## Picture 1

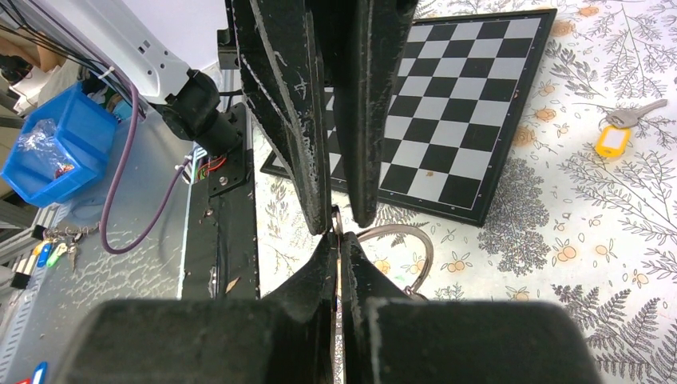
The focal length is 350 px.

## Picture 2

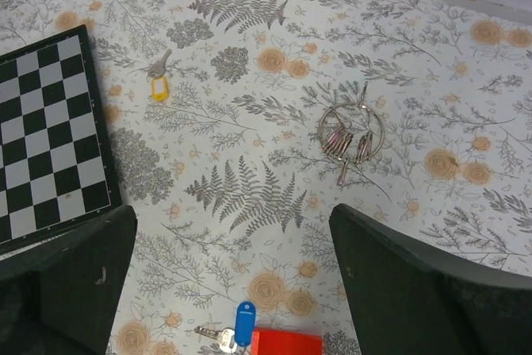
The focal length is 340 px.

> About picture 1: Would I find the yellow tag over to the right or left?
Right
